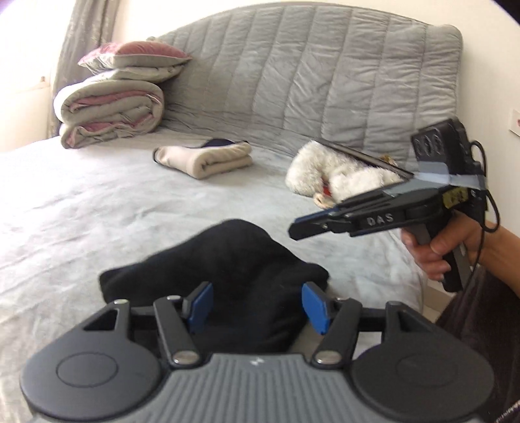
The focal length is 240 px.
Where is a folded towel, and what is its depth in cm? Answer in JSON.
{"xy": [208, 159], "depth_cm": 52.6}
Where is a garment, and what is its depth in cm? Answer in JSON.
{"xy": [221, 260], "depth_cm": 22.9}
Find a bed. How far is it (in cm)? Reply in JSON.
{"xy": [81, 208], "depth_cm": 35.3}
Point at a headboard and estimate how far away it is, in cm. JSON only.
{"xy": [309, 81], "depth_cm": 68.4}
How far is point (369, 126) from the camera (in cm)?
60.6
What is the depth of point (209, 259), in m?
0.23
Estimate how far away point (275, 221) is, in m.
0.39
